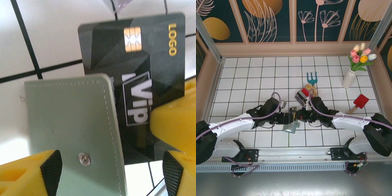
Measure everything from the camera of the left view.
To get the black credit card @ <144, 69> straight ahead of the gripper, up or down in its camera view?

up

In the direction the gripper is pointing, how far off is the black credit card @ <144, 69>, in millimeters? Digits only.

15

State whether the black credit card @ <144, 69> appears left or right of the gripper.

right

